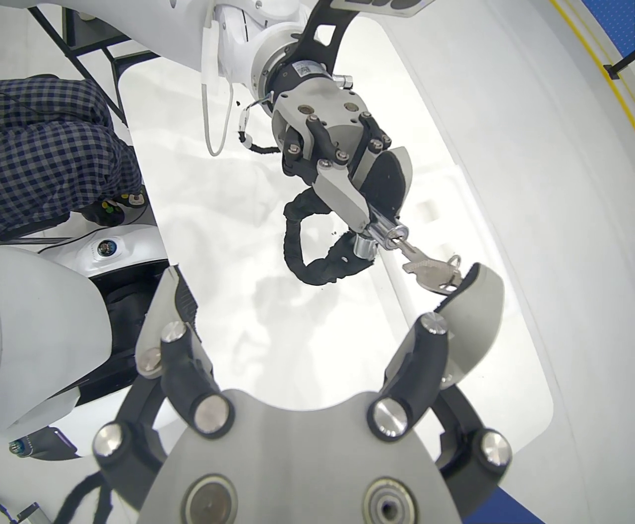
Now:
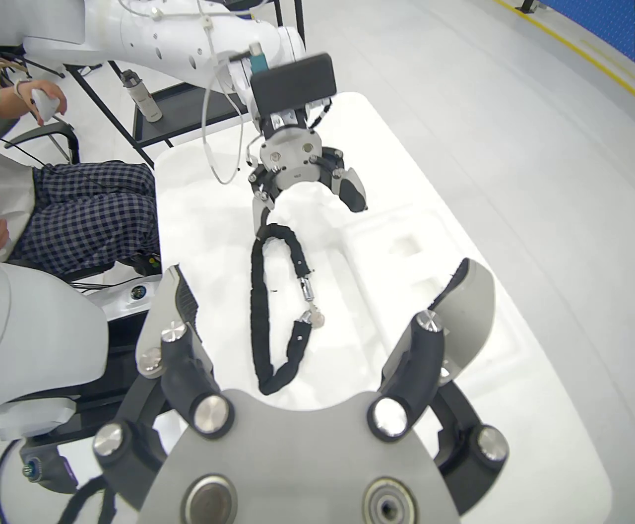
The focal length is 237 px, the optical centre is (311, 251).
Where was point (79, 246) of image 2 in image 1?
[23, 195]
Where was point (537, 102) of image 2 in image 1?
[517, 57]
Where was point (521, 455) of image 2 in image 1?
[496, 381]
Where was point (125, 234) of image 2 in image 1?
[80, 178]
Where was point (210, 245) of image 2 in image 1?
[215, 201]
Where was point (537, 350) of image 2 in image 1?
[515, 304]
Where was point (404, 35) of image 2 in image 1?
out of view
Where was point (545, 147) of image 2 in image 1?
[517, 107]
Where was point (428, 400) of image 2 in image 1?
on the gripper
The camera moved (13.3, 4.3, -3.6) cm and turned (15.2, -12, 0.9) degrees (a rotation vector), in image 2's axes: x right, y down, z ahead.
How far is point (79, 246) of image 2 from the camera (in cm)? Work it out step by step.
Match in image 1: (23, 195)
Lens distortion: too large to triangulate
Estimated depth: about 63.6 cm
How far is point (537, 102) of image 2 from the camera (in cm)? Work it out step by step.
Match in image 1: (517, 57)
Lens distortion: too large to triangulate
Estimated depth: about 131.8 cm
